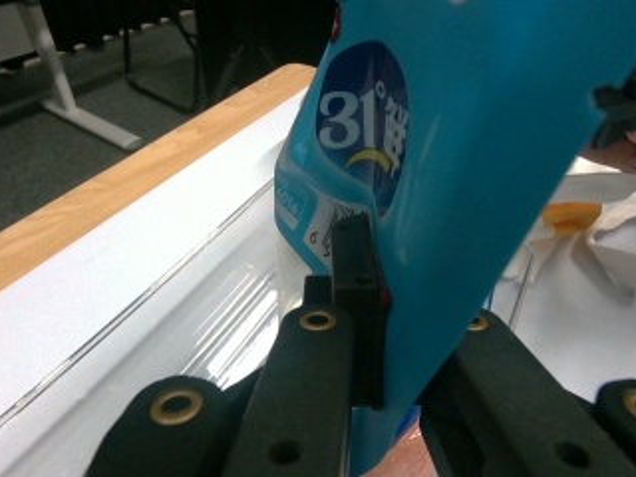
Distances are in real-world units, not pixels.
From the spot at pixel (158, 132) to the spot at pixel (434, 231) it is 168 cm.
The spot at pixel (362, 231) lies at roughly 11 cm from the camera.
The distance between the lens and the spot at pixel (434, 231) is 6 cm.
Of the spot at pixel (275, 320) and the spot at pixel (217, 130), the one in front from the camera's view is the spot at pixel (275, 320).
The distance between the lens and the spot at pixel (158, 132) is 158 cm.
The spot at pixel (587, 346) appears at a camera distance of 28 cm.
